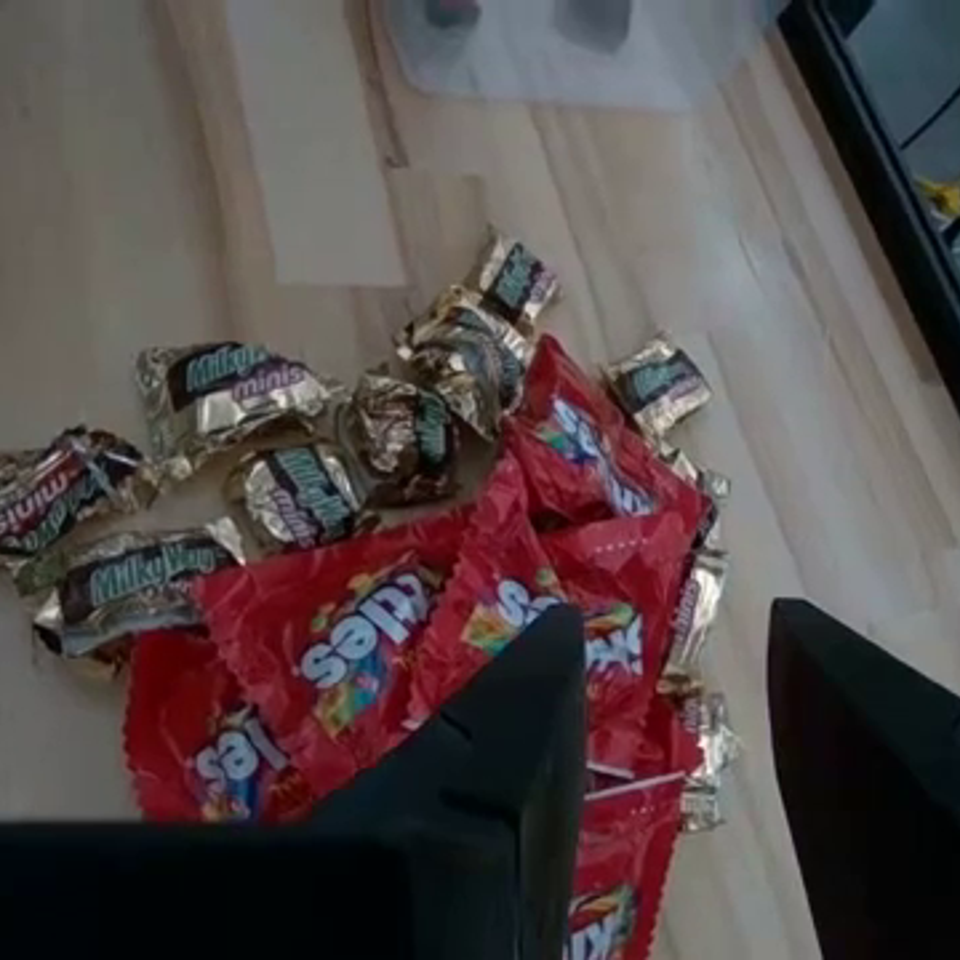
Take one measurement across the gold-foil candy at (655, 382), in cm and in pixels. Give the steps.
Physical size ≈ 2.7 cm
Edge pixels: (635, 356), (683, 417)
Size in pixels = √((683 − 635)² + (417 − 356)²) = 78 px
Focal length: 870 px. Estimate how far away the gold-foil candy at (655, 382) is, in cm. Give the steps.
Depth = focal length × physical size / size in pixels = 870 × 2.7 / 78 = 30.1 cm
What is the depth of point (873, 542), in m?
0.338
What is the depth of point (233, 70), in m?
0.290
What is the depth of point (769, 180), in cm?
40.5
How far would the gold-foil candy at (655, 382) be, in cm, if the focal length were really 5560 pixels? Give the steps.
Depth = focal length × physical size / size in pixels = 5560 × 2.7 / 78 = 192.5 cm
